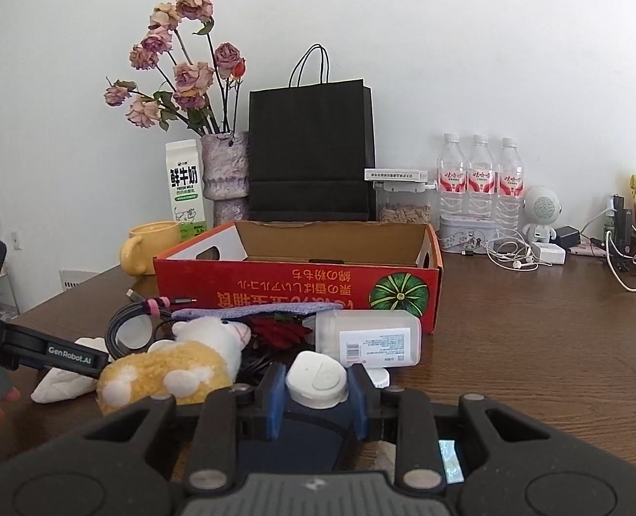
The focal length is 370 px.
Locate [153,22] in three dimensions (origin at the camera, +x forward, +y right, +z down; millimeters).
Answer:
(591, -339, -502)

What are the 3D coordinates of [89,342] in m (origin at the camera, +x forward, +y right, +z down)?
(0.331, -0.247, 0.087)

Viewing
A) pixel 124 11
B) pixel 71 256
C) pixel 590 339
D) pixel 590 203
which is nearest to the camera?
pixel 590 339

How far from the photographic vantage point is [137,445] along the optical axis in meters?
0.06

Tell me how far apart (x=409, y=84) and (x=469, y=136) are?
0.17m

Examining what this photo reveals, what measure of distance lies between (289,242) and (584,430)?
0.51 meters

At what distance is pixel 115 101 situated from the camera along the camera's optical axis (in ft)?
2.38

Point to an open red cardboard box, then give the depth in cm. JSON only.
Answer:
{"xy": [296, 283], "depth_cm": 37.5}

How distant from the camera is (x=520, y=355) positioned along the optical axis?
0.31 metres

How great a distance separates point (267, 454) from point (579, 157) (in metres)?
0.84

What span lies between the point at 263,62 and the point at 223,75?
0.621ft

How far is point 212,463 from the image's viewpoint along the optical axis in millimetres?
58

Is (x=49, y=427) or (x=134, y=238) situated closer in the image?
(x=49, y=427)

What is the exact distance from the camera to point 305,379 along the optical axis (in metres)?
0.12

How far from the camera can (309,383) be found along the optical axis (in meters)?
0.12

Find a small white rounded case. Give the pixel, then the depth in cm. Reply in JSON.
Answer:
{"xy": [316, 379], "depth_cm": 12.3}

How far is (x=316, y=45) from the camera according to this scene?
0.69 metres

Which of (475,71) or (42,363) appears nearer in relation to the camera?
(42,363)

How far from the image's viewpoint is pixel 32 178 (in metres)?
1.15
